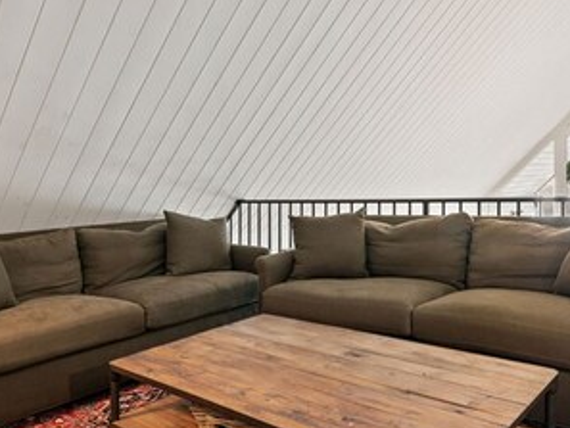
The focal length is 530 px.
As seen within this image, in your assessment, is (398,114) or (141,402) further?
(398,114)

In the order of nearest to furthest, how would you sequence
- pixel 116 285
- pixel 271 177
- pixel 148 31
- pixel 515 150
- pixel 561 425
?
1. pixel 561 425
2. pixel 148 31
3. pixel 116 285
4. pixel 271 177
5. pixel 515 150

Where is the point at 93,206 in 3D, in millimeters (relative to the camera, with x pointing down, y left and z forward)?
(-64, 1369, 3844)

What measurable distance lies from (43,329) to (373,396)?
1.66m

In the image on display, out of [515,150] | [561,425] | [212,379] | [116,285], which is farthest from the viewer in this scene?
[515,150]

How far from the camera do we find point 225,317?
3665 millimetres

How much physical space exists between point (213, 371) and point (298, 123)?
98.3 inches

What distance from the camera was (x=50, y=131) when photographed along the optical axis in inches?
118

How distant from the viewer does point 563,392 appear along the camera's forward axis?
2.29 meters

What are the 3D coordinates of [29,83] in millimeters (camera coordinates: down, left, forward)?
(-658, 1275, 2655)

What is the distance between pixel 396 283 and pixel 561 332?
1.03m

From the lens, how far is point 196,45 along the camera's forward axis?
118 inches

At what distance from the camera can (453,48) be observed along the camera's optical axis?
4418mm

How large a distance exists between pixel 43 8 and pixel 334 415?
2.09m

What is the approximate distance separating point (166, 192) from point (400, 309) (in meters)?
2.16

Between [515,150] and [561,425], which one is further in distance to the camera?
[515,150]

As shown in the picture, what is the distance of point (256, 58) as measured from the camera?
332 cm

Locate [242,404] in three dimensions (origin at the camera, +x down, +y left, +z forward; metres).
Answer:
(0.60, 0.13, 1.73)

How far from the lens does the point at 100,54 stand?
273 centimetres

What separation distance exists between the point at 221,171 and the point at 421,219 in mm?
1670

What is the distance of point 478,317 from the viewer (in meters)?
2.51

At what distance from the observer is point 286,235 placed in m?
5.60

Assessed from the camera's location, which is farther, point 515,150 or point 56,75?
point 515,150
